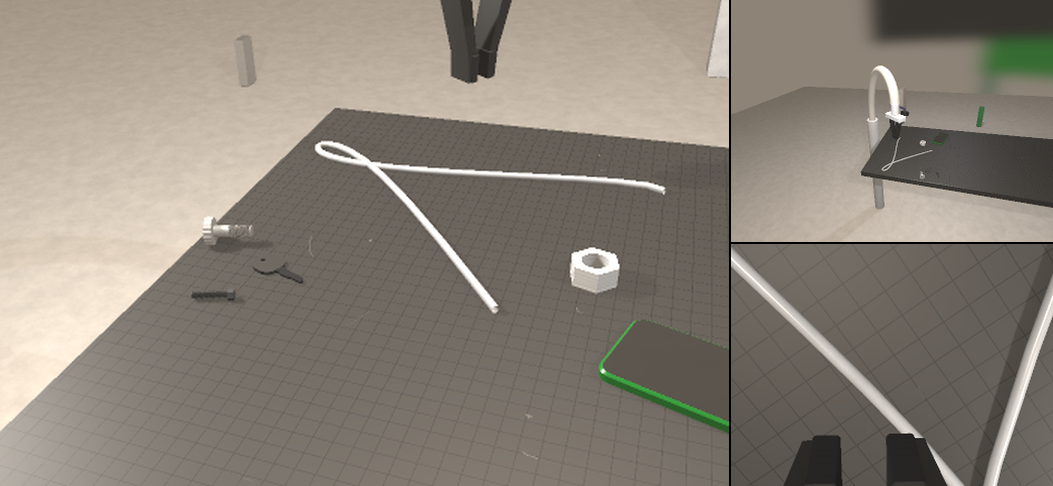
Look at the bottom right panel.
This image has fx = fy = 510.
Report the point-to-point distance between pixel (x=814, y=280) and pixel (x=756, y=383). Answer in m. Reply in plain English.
Close to 0.054 m.
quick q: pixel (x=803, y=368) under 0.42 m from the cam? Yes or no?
Yes
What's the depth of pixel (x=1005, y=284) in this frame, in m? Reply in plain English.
Roughly 0.221 m.
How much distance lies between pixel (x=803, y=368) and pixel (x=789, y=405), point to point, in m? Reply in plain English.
Close to 0.019 m.
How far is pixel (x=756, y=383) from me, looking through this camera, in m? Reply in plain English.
Pixel (x=756, y=383) sits about 0.226 m away.
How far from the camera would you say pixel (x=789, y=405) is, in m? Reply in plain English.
I'd estimate 0.231 m.
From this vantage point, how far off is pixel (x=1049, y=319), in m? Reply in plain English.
It's about 0.221 m away.
